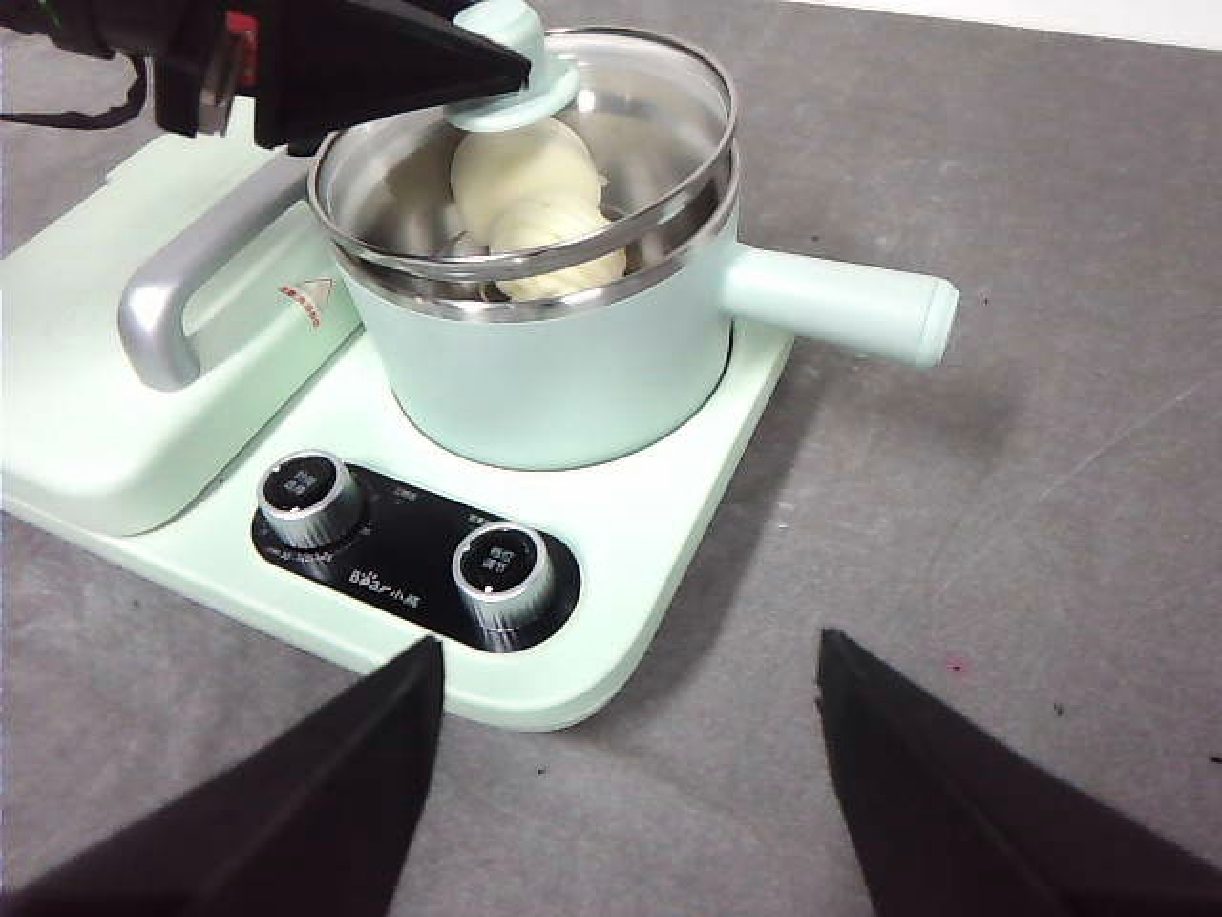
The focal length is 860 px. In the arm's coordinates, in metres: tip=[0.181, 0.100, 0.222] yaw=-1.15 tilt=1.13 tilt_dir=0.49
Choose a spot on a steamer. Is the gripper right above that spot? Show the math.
Steamer: pixel (556, 325)
Where the gripper would land: below the image
Error right in the image ≈ -0.032 m
Error up in the image ≈ 0.160 m
Image right, in the arm's axes = (cos(yaw), sin(yaw)) = (cos(-1.15), sin(-1.15)) = (0.408, -0.913)
Image up, in the arm's axes = (-sin(yaw), cos(yaw)) = (0.913, 0.408)
Move = error right × image right + error up × image up = -0.032 × (0.408, -0.913) + 0.160 × (0.913, 0.408) = (0.133, 0.094) m
New position = tip + move = (0.181, 0.100) + (0.133, 0.094) = (0.314, 0.194) m
Length of the move = √(0.133² + 0.094²) = 0.163 m
Lined up (within 0.02 m)? 0.163 ≥ 0.02, so no
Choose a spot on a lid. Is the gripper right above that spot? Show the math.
Lid: pixel (512, 109)
Where the gripper would land: below the image
Error right in the image ≈ -0.042 m
Error up in the image ≈ 0.222 m
Image right, in the arm's axes = (cos(yaw), sin(yaw)) = (cos(-1.15), sin(-1.15)) = (0.408, -0.913)
Image up, in the arm's axes = (-sin(yaw), cos(yaw)) = (0.913, 0.408)
Move = error right × image right + error up × image up = -0.042 × (0.408, -0.913) + 0.222 × (0.913, 0.408) = (0.186, 0.129) m
New position = tip + move = (0.181, 0.100) + (0.186, 0.129) = (0.367, 0.229) m
Length of the move = √(0.186² + 0.129²) = 0.226 m
Lined up (within 0.02 m)? 0.226 ≥ 0.02, so no
